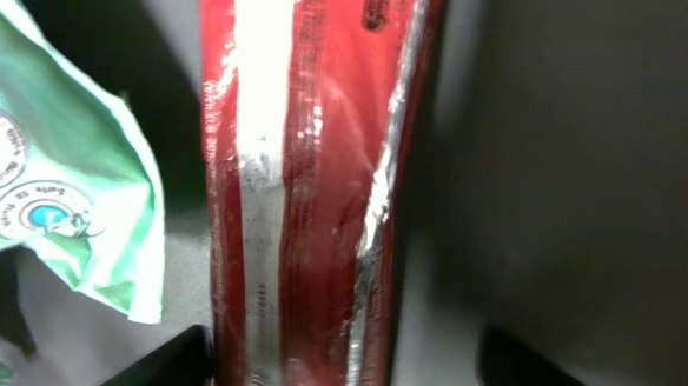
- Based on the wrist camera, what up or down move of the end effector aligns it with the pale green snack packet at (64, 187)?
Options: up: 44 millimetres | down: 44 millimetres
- up: 44 millimetres
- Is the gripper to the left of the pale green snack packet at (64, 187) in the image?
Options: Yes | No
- No
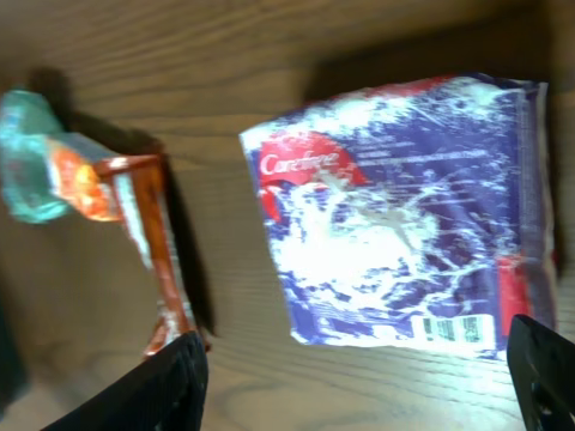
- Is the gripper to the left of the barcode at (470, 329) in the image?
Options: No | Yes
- Yes
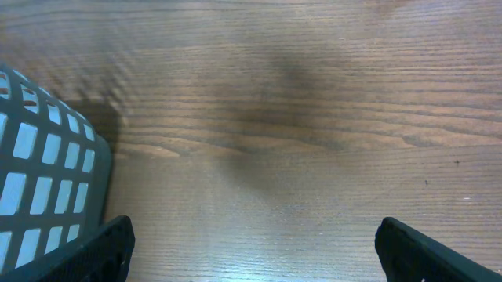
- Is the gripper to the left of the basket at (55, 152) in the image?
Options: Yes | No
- No
